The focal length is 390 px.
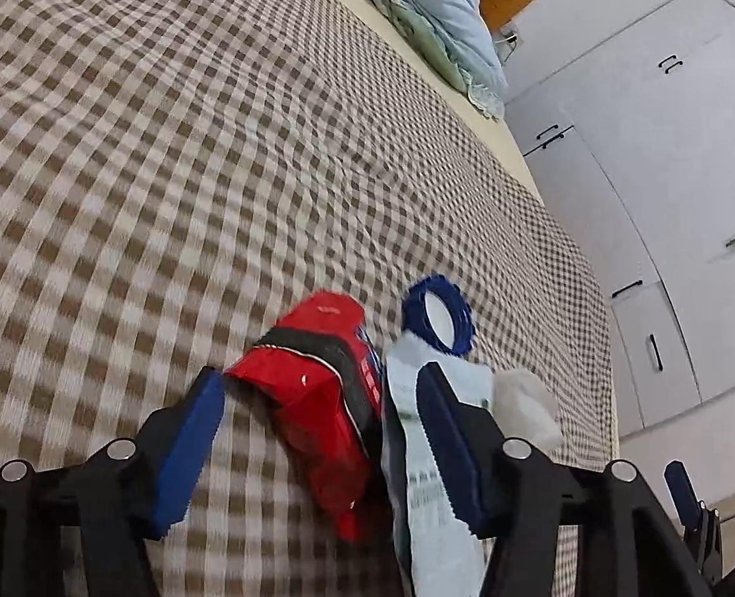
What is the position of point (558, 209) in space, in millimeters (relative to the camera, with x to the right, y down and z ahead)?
(775, -339, 1421)

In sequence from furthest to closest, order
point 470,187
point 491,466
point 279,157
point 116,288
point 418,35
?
point 418,35
point 470,187
point 279,157
point 116,288
point 491,466

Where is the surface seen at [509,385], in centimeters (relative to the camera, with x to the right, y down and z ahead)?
(9.5, 5.8, 24.5)

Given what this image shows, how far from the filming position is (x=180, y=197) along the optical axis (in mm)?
130

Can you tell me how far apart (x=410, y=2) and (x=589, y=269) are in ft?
2.111

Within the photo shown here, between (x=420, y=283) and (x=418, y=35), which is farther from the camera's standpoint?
(x=418, y=35)

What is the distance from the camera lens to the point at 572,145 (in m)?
1.455

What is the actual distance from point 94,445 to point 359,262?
0.515 feet

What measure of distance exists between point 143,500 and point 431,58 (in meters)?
0.855

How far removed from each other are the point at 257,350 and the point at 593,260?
140.7cm

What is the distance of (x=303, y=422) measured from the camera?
0.122 m

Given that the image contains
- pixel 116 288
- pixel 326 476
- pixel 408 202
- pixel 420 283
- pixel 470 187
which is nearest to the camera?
pixel 116 288

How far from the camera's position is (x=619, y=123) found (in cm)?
129.4

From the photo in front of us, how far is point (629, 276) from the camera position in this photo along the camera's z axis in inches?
43.87

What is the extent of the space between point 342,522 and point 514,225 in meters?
0.512

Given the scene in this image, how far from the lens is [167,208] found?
124mm

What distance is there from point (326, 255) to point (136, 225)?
0.309 feet

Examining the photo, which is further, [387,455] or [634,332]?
[634,332]

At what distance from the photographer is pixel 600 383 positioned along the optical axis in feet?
2.019

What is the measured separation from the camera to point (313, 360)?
0.124 metres

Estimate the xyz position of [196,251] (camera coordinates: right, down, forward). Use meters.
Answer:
(-0.060, -0.016, 0.127)

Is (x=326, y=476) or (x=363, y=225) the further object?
(x=363, y=225)

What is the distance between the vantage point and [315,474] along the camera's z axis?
12.5 cm
